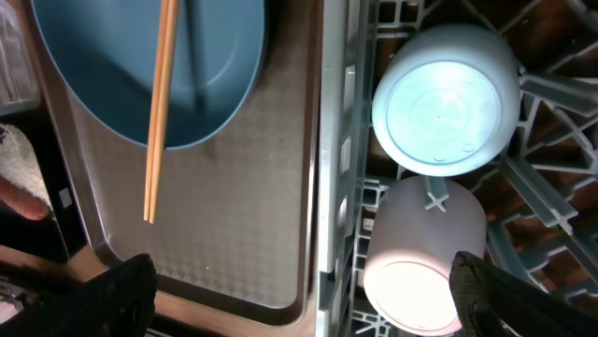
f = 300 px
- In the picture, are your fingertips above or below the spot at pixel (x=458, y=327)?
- The fingertips appear above the spot at pixel (x=458, y=327) in the picture.
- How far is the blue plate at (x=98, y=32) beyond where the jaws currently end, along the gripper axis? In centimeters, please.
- 22.4 centimeters more.
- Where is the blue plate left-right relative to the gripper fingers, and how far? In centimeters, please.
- Should be 18.0 centimeters left.
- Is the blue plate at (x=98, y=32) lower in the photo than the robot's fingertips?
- No.
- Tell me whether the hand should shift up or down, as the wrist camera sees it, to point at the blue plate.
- Up, in its own frame.
